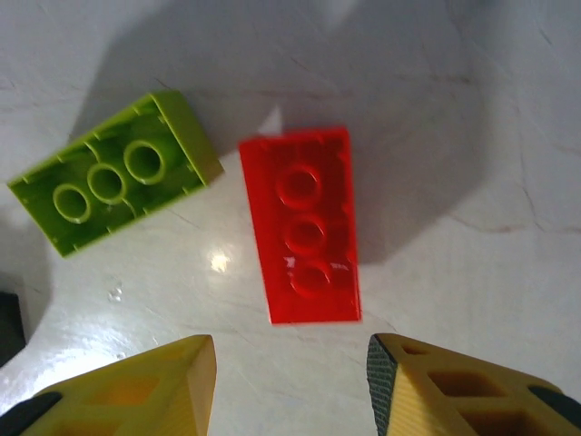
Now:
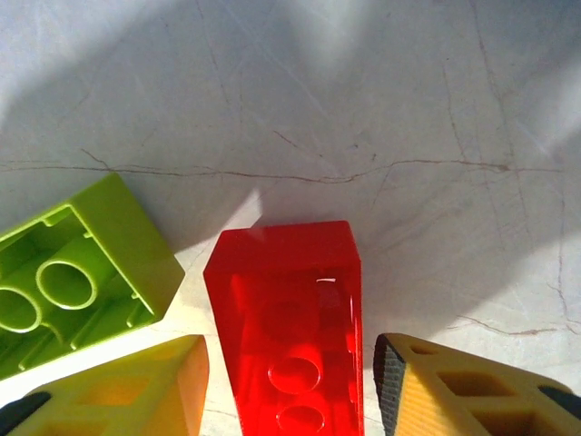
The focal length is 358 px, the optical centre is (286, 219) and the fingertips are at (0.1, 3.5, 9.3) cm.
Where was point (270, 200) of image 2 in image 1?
[288, 112]
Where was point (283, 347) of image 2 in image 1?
[297, 212]
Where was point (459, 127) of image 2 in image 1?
[428, 49]
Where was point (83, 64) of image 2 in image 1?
[160, 14]
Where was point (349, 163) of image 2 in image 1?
[347, 82]
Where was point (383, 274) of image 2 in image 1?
[376, 175]
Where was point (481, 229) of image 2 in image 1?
[454, 133]
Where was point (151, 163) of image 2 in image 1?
[202, 87]
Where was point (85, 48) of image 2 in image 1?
[161, 3]
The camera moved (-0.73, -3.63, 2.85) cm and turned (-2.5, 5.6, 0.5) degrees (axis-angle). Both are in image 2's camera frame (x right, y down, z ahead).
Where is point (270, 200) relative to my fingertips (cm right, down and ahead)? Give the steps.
Match in image 1: (288, 112)
Lens distortion: small
Without the rotation = (288, 112) rotated by (2.5, -5.6, -0.5) degrees = (252, 94)
Disparity in y = 94 - 200 = -106 px
Pixels from centre = 94 - 219 = -125 px
Depth = (focal length · move down - pixels from centre · move ahead) / disparity = (358 · (-3.63) - (-125) · 2.85) / (-106) = (-1299.54 - (-356.25)) / (-106) = -943.29 / (-106) = 8.9 cm
Right of the camera = (x - centre x) · depth / focal length = (270 - 286) · 8.9 / 358 = -0.4 cm
Down from the camera = (y - centre y) · depth / focal length = (200 - 219) · 8.9 / 358 = -0.5 cm
From the fingertips = (right, down, depth) - fingertips = (-0.4, -0.5, 8.9) - (0.1, 3.5, 9.3) = (-0.5, -4.0, -0.4) cm
Between the fingers? no
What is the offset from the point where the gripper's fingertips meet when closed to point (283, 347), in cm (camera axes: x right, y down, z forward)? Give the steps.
Match in image 1: (297, 212)
Lens distortion: small
Without the rotation = (297, 212) rotated by (2.5, -5.6, -0.5) degrees = (262, 196)
Disparity in y = 196 - 347 = -151 px
Pixels from centre = 196 - 219 = -23 px
Depth = (focal length · move down - pixels from centre · move ahead) / disparity = (358 · (-3.63) - (-23) · 2.85) / (-151) = (-1299.54 - (-65.55)) / (-151) = -1233.99 / (-151) = 8.2 cm
Right of the camera = (x - centre x) · depth / focal length = (283 - 286) · 8.2 / 358 = -0.1 cm
Down from the camera = (y - centre y) · depth / focal length = (347 - 219) · 8.2 / 358 = 2.9 cm
From the fingertips = (right, down, depth) - fingertips = (-0.1, 2.9, 8.2) - (0.1, 3.5, 9.3) = (-0.2, -0.6, -1.1) cm
Between the fingers? maybe
